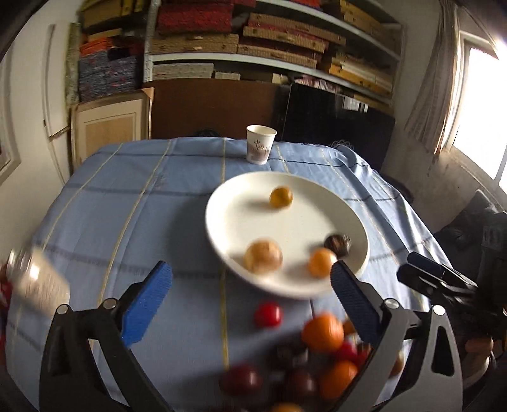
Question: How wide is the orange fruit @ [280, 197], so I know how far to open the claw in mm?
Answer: approx. 41 mm

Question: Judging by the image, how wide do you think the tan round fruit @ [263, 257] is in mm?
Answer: approx. 47 mm

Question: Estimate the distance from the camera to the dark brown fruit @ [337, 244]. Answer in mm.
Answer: approx. 262 mm

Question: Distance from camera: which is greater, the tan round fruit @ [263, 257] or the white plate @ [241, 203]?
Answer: the white plate

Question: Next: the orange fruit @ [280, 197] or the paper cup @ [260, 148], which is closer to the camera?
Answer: the orange fruit

